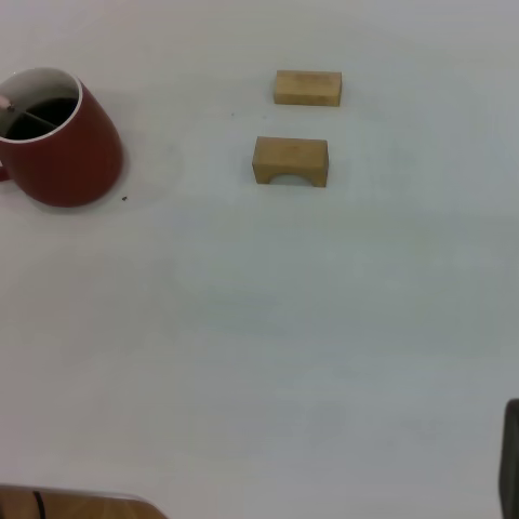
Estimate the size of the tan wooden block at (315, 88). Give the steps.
True size: about 6.0 cm
Opposite edges: (276, 87), (341, 89)
Size in the image = sqrt((341 - 276)^2 + (89 - 87)^2) = 65 px
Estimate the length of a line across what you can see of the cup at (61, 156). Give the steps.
True size: about 10.9 cm
Opposite edges: (61, 71), (61, 207)
Size in the image = 207 - 71 = 136 px
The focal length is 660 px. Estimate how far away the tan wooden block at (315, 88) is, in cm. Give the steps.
Distance = focal length * true size / size in the image = 660 * 6.0 / 65 = 60.9 cm
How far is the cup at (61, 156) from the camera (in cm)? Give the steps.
Distance = focal length * true size / size in the image = 660 * 10.9 / 136 = 52.9 cm
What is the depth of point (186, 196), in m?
0.57
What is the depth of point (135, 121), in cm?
60.8
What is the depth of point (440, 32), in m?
0.66
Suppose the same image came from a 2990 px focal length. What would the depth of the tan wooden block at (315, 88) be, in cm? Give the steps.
Distance = focal length * true size / size in the image = 2990 * 6.0 / 65 = 276.0 cm
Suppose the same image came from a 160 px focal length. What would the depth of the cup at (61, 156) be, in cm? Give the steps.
Distance = focal length * true size / size in the image = 160 * 10.9 / 136 = 12.8 cm
